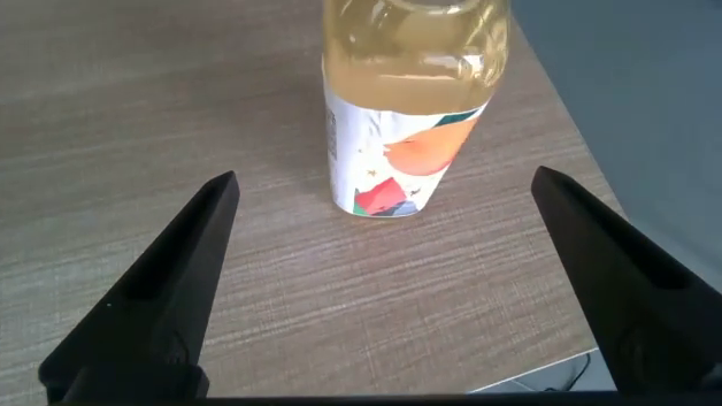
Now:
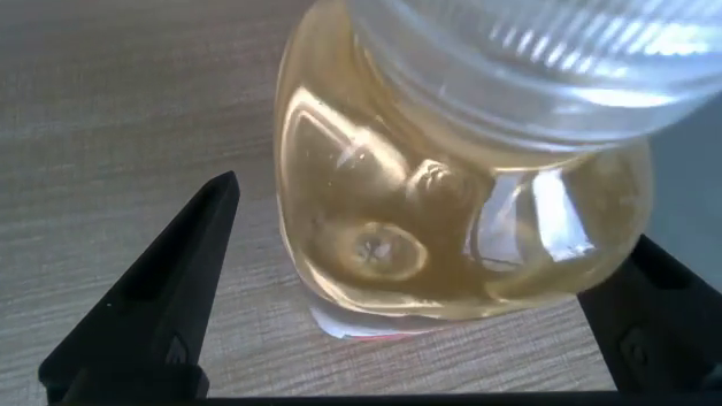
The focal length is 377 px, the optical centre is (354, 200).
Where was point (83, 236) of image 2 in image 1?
[159, 150]
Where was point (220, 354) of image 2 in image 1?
[265, 229]
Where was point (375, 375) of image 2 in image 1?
[380, 244]
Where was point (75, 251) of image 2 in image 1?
[154, 160]
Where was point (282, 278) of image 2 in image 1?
[308, 178]
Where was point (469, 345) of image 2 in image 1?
[451, 225]
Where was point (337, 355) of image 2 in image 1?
[351, 232]
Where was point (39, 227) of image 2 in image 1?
[126, 144]
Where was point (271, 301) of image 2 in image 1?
[301, 194]
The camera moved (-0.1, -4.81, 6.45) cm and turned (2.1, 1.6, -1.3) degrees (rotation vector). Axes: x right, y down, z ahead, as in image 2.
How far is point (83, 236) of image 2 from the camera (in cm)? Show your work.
In image 1: (159, 150)
Lens distortion: small
Corrected for the turn = (159, 150) rotated by (-2.1, -1.6, 1.3) degrees = (147, 159)
Disparity in y = 159 - 236 = -77 px
Pixels from centre = 159 - 200 = -41 px
Depth = (focal length * move down - pixels from centre * move ahead) / disparity = (377 * (-4.81) - (-41) * 6.45) / (-77) = (-1813.37 - (-264.45)) / (-77) = -1548.92 / (-77) = 20.1 cm
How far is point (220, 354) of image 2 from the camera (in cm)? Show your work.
In image 1: (265, 229)
Lens distortion: small
Corrected for the turn = (265, 229) rotated by (-2.1, -1.6, 1.3) degrees = (253, 241)
Disparity in y = 241 - 354 = -113 px
Pixels from centre = 241 - 200 = 41 px
Depth = (focal length * move down - pixels from centre * move ahead) / disparity = (377 * (-4.81) - 41 * 6.45) / (-113) = (-1813.37 - 264.45) / (-113) = -2077.82 / (-113) = 18.4 cm
